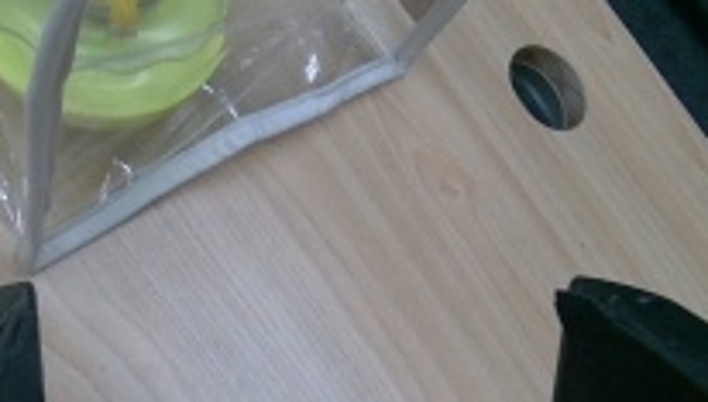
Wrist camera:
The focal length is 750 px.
the point at x=352, y=183 distance from viewpoint ... 32.6 cm
est. distance the point at x=245, y=245 to the point at x=142, y=245 ... 4.1 cm
depth reading for the point at x=321, y=104 ... 32.4 cm
estimated depth of the point at x=245, y=245 ... 28.9 cm
distance camera to the point at x=266, y=18 ... 33.4 cm
the point at x=142, y=245 distance from lens ... 26.8 cm
